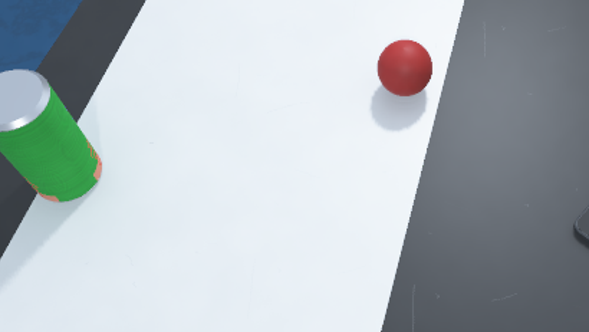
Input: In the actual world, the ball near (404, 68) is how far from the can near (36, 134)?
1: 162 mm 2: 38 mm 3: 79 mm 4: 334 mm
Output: 4
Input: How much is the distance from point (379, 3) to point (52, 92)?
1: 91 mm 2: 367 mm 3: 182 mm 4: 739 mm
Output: 2
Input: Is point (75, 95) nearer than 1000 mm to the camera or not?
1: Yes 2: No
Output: 1
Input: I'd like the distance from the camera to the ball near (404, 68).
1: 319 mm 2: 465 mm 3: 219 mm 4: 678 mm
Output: 4
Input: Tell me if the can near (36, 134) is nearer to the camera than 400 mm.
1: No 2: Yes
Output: 1
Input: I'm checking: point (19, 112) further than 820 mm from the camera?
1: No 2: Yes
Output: 1
